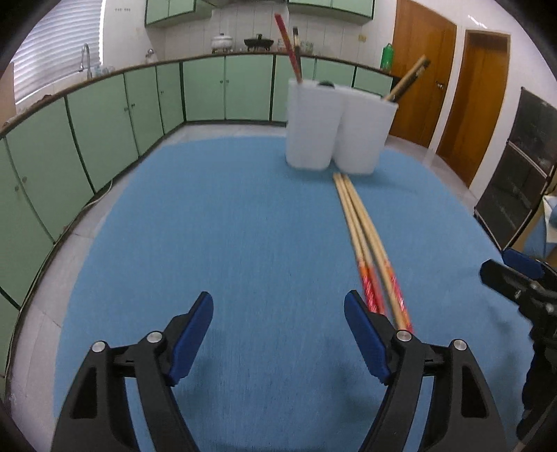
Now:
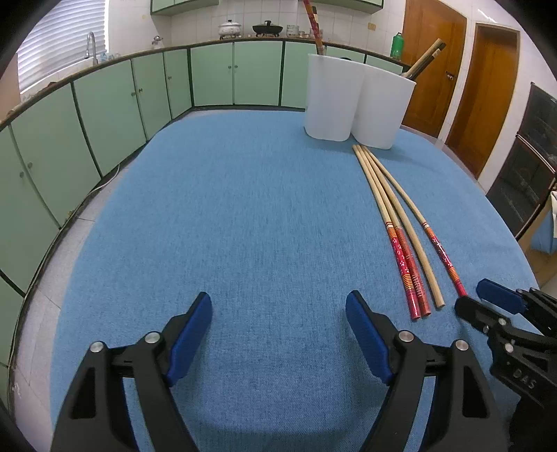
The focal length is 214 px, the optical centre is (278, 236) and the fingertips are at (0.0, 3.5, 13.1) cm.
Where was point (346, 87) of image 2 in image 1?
[325, 115]
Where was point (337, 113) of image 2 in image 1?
[316, 142]
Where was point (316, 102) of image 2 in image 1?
[295, 132]
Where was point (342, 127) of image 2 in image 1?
[322, 155]
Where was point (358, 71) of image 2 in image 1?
[338, 98]
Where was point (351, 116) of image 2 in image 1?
[331, 144]
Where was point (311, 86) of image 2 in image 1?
[290, 115]
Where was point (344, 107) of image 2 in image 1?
[323, 136]
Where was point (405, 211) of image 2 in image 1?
[379, 245]
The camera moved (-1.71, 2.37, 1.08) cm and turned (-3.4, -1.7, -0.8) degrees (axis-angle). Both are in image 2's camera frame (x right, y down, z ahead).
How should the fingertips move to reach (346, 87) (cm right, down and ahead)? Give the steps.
Match in image 1: (325, 115)
Lens distortion: too large to triangulate
Estimated depth ≈ 20.9 cm
Right of the camera ≈ 8.5 cm
Down from the camera ≈ -18.6 cm
From the fingertips = (right, down, depth) - fingertips = (8.5, -18.6, 20.9) - (0.0, 3.5, 13.1) = (8.5, -22.1, 7.8) cm
Between the fingers? no
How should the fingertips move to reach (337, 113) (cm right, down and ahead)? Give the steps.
Match in image 1: (316, 142)
Lens distortion: too large to triangulate
Estimated depth ≈ 24.2 cm
Right of the camera ≈ 7.8 cm
Down from the camera ≈ -16.3 cm
From the fingertips = (right, down, depth) - fingertips = (7.8, -16.3, 24.2) - (0.0, 3.5, 13.1) = (7.8, -19.8, 11.1) cm
Between the fingers? no
